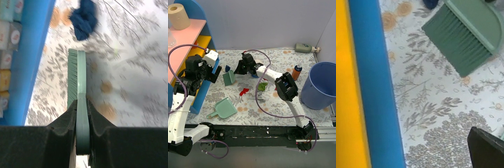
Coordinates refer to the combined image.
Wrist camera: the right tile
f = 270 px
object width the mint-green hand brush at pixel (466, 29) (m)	0.113
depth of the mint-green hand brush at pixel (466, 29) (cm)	42.1
